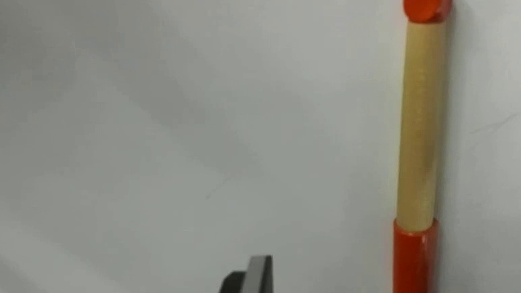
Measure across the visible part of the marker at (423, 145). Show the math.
Physical span ≈ 1.3 cm
Endpoints: (400, 145), (438, 146)
Apparent span = √((438 - 400)² + (146 - 145)²) = 38 px
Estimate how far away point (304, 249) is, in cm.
20.8
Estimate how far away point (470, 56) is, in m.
0.156
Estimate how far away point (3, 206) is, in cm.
21.4
